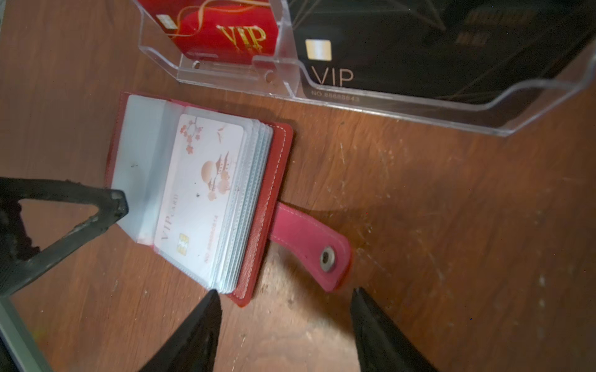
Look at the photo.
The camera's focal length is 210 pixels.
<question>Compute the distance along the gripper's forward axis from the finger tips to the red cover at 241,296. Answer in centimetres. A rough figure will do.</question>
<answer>2</answer>
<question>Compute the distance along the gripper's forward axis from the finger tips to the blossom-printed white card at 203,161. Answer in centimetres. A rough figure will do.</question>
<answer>6</answer>
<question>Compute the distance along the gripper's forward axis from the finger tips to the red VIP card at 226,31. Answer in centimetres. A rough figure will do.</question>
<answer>8</answer>
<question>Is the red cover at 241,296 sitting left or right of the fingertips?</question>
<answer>left</answer>
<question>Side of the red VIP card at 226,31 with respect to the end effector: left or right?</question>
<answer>left</answer>
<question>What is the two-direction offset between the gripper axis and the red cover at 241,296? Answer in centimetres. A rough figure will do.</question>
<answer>3 to the left / 3 down</answer>
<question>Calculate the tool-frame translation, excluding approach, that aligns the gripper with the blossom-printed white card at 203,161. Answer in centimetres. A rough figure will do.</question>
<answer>5 to the left / 4 up</answer>
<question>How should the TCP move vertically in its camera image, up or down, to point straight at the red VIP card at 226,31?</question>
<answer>up</answer>
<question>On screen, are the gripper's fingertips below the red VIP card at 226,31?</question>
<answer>yes</answer>
